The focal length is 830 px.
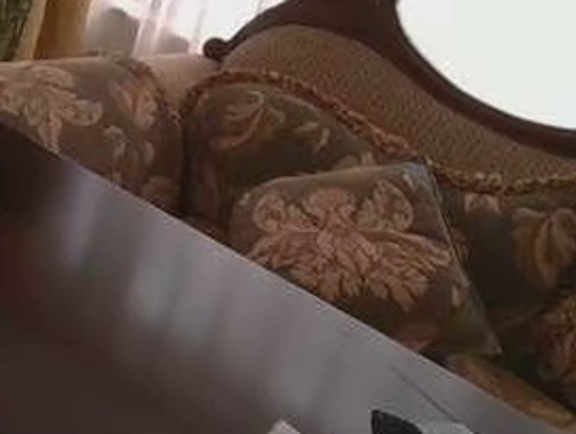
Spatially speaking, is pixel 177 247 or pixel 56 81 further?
pixel 56 81

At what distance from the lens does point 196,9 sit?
7.910 ft

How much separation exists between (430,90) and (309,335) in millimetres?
1278

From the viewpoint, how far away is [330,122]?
1.43 meters

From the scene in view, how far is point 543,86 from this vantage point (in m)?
2.06

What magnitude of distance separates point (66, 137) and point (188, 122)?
0.969 feet

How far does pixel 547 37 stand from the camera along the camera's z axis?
6.666 feet

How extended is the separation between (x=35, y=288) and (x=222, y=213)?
3.693 ft

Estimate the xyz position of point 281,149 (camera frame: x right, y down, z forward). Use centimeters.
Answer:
(-1.4, -11.1, 140.8)

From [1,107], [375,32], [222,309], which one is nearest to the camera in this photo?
[222,309]

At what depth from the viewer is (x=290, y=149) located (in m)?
1.41

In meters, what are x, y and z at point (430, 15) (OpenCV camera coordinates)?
(0.338, -0.490, 2.130)

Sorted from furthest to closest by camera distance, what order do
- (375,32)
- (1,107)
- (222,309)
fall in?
(375,32)
(1,107)
(222,309)

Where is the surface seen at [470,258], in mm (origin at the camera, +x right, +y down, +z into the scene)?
(267, 62, 1308)

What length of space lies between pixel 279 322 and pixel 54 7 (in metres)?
2.40

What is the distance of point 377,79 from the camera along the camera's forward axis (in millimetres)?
1571

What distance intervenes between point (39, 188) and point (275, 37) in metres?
1.31

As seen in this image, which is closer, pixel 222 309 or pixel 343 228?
pixel 222 309

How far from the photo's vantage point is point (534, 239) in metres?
1.31

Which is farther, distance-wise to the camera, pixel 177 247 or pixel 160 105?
pixel 160 105

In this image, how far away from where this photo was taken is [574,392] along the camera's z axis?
1215 mm

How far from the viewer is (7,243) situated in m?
0.33

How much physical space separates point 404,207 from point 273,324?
3.120 feet
